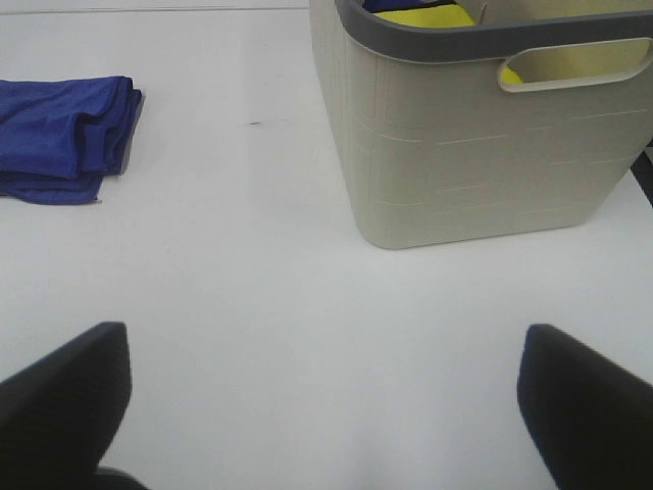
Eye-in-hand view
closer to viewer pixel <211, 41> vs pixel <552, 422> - pixel <552, 422>
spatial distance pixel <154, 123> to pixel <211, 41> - 16 cm
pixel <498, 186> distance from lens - 39 cm
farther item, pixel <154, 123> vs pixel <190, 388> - pixel <154, 123>
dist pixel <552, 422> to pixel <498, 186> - 30 cm
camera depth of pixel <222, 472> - 33 cm
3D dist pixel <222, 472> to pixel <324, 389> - 8 cm
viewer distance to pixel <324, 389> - 36 cm
